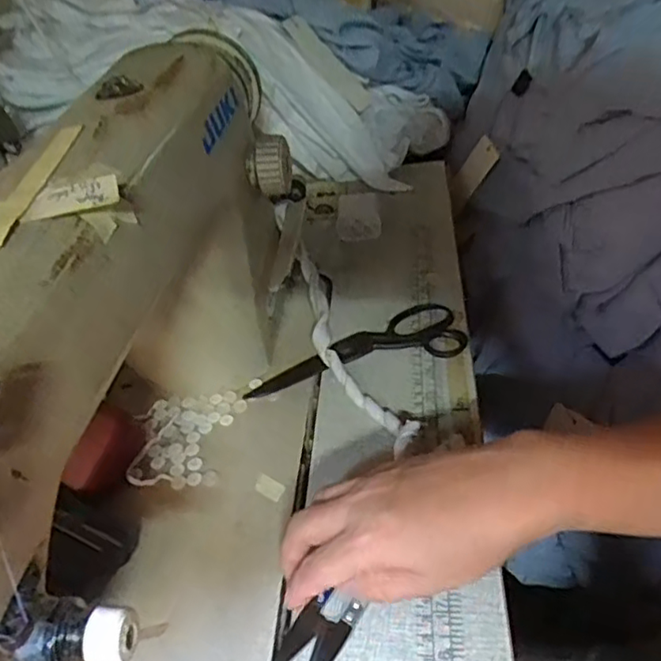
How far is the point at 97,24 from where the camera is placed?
0.61 metres

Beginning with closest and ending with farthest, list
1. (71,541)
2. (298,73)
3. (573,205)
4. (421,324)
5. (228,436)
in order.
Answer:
(71,541), (228,436), (421,324), (573,205), (298,73)

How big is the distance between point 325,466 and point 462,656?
140 mm

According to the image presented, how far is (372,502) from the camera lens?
0.30 meters

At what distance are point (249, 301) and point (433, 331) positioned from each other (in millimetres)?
147

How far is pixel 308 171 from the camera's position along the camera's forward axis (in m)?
0.69

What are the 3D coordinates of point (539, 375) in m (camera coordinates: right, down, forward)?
(0.194, 0.042, 0.576)

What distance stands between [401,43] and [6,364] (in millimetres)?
691

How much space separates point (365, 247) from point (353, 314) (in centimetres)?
10.5

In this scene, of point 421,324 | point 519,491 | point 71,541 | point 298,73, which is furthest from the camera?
point 298,73

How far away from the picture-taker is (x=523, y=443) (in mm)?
300

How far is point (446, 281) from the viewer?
546mm

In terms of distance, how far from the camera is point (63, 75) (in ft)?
2.00

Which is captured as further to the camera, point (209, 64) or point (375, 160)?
point (375, 160)

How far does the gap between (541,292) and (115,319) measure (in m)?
0.43

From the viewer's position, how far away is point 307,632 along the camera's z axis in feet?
1.06

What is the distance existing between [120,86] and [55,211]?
0.14m

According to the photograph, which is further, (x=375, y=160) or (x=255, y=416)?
(x=375, y=160)

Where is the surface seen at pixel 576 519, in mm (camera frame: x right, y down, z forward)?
(115, 89, 292)

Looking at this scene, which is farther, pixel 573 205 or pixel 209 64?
pixel 573 205

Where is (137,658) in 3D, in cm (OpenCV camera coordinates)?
(-10.1, 17.2, 32.6)

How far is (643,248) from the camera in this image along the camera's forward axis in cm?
50.0

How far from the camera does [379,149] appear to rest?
2.236 ft
